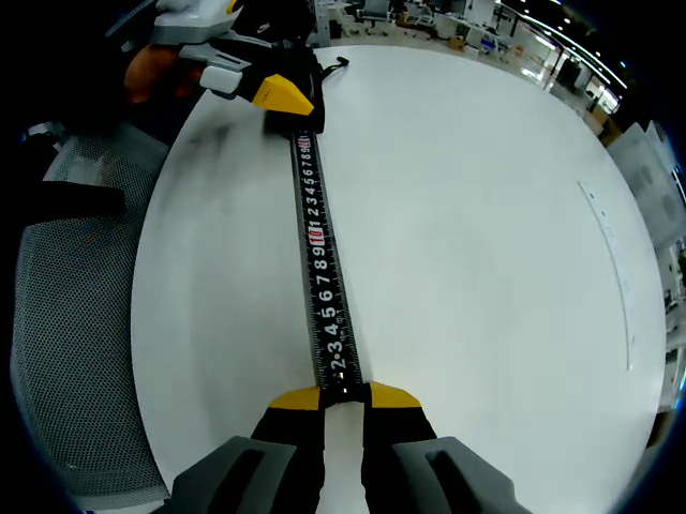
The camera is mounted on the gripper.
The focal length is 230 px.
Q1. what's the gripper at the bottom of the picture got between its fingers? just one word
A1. tape

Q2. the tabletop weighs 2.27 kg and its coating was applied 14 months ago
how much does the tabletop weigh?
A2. it weighs 2.27 kg

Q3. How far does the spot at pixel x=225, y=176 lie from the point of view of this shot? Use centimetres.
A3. Its depth is about 18 cm.

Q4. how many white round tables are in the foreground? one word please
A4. one

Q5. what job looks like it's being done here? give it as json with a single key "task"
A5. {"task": "pulling out a tape measure"}

